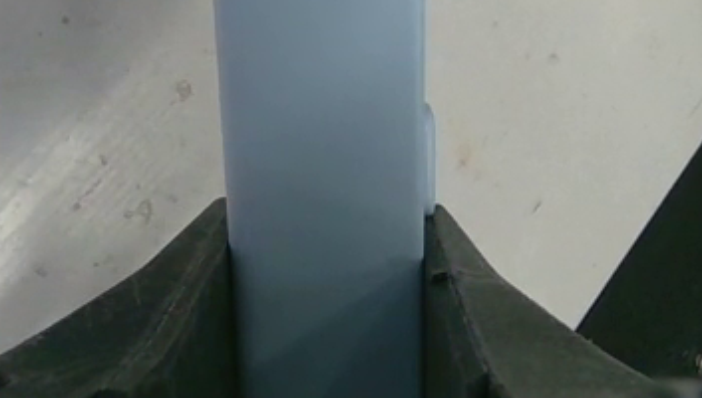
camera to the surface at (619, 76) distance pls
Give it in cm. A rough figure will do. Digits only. 34
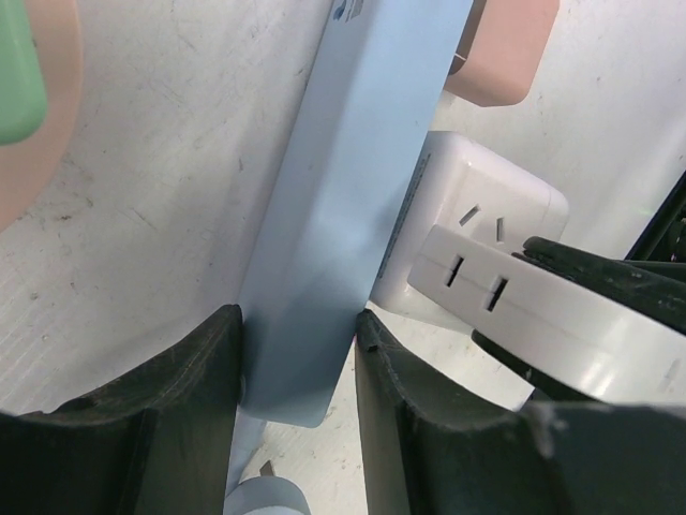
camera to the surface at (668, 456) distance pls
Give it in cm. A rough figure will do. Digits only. 3
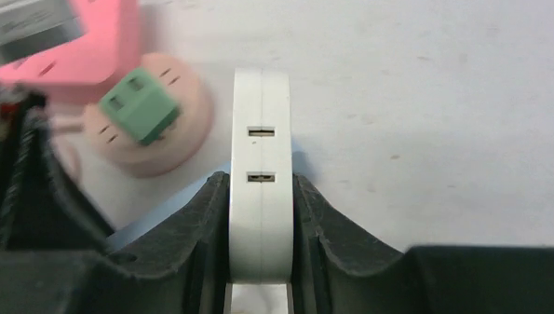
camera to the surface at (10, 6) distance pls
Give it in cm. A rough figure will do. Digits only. 17
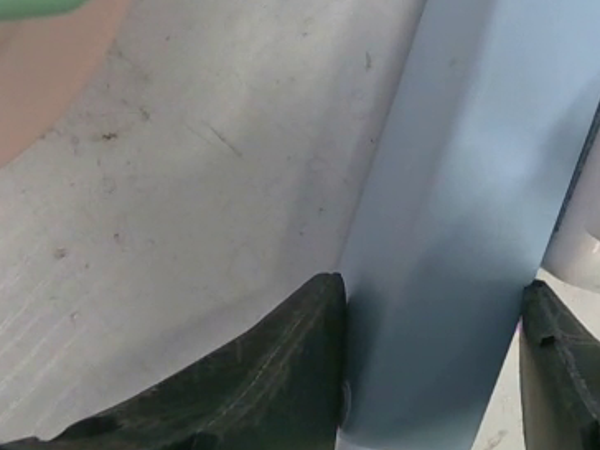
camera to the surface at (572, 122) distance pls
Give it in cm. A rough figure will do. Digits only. 12
